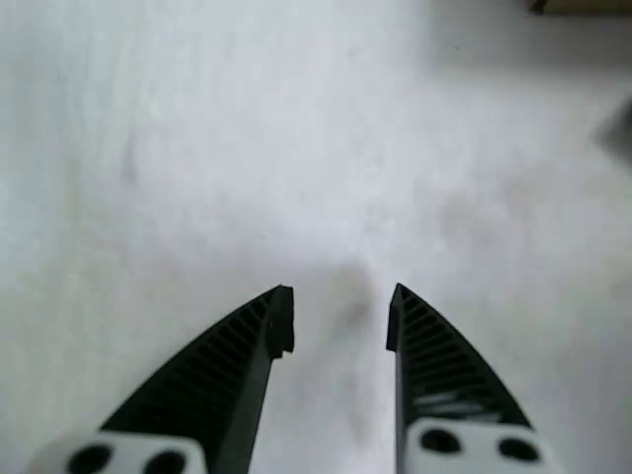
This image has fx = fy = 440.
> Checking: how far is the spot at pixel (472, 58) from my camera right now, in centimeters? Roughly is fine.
The depth is 14 cm.
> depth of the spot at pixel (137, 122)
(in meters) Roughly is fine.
About 0.14 m from the camera.
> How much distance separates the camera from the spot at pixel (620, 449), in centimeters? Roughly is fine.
I'd estimate 13 cm.
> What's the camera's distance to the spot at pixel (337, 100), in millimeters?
139 mm or so.
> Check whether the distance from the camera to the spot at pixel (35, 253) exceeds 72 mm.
Yes
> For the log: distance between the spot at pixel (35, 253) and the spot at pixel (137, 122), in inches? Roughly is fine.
Roughly 2 in in a straight line.
